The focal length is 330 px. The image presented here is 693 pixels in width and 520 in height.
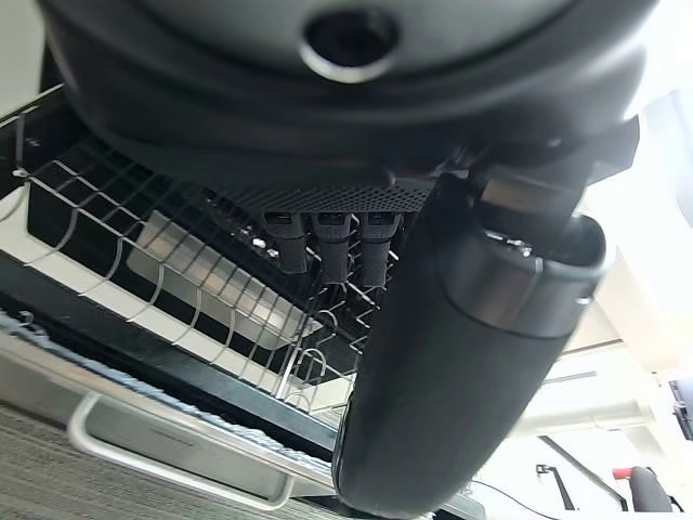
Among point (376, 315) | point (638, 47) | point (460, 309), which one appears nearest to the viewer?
point (638, 47)

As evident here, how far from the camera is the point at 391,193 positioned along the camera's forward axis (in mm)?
88

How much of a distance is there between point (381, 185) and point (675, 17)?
47 mm

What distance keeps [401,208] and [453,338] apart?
46mm

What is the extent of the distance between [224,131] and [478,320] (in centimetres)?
5.5

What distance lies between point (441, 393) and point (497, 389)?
12 mm

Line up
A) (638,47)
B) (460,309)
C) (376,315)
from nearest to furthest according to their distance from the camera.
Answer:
(638,47) < (460,309) < (376,315)

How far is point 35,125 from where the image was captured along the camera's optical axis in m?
0.261

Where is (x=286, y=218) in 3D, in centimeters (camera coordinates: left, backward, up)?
(2.9, -12.2, 2.0)

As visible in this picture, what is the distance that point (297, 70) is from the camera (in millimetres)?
47

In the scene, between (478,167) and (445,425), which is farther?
(445,425)

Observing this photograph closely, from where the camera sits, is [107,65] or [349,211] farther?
[349,211]

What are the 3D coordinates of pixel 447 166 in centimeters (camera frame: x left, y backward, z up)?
(-1.6, -6.2, 2.0)

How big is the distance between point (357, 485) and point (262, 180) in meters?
0.086

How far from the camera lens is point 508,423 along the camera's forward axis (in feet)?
0.254

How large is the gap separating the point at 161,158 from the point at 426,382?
0.230ft

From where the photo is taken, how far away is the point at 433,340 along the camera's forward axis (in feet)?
0.221

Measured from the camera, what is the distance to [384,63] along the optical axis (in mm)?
44

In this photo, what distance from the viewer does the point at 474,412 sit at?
7.3 cm

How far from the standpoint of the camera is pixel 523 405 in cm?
7.4

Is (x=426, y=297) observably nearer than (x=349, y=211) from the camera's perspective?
Yes

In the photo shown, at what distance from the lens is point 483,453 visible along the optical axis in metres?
0.083

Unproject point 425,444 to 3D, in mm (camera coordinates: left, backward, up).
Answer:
(-15, -81, -43)
